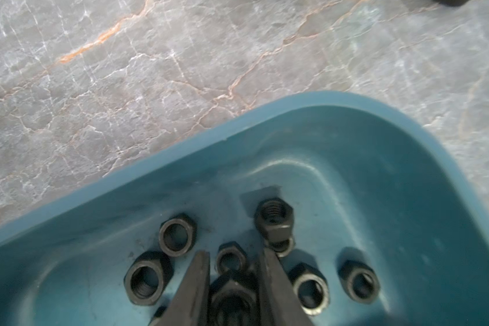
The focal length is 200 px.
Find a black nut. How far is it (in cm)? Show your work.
Location: (358, 277)
Edge pixels: (347, 294), (372, 269)
Size in the image = sqrt((372 - 347)^2 + (294 - 269)^2) = 35 px
True size: about 1.9 cm
Distance from the camera = focal length * true size / size in the image = 200 * 1.9 / 35 = 10.9 cm
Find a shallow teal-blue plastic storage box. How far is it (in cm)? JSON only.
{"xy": [375, 187], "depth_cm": 9.9}
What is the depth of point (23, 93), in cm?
14.9
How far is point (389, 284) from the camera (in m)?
0.115
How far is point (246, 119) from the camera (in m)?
0.071
